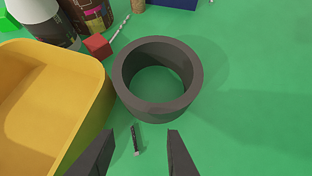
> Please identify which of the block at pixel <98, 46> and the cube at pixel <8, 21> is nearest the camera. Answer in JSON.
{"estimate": "block"}
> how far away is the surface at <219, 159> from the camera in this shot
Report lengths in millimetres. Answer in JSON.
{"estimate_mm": 150}
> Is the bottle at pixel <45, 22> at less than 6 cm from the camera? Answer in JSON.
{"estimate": false}
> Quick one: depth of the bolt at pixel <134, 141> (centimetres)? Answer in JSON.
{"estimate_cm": 15.0}
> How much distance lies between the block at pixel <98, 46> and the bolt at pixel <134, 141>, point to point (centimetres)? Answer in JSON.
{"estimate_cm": 13.2}
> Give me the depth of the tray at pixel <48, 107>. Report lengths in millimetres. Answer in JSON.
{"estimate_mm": 169}
